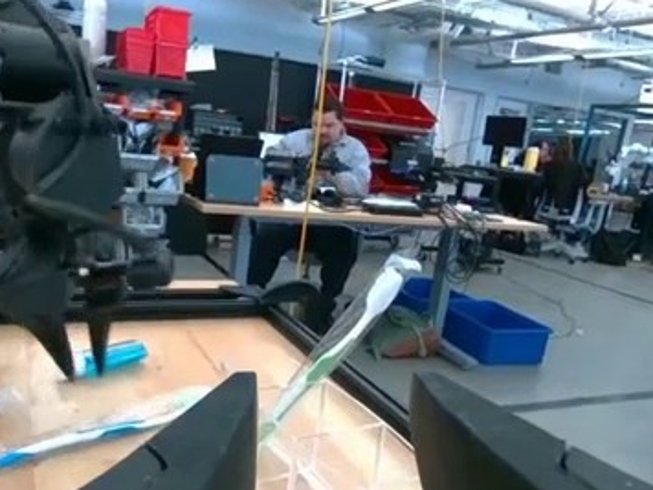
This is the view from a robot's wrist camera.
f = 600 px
Does the blue bin at [496, 334] come before or after the image centre in a left-to-right scan? After
To centre the blue bin at [496, 334] in the next shot, should the wrist yaw left or right? Right
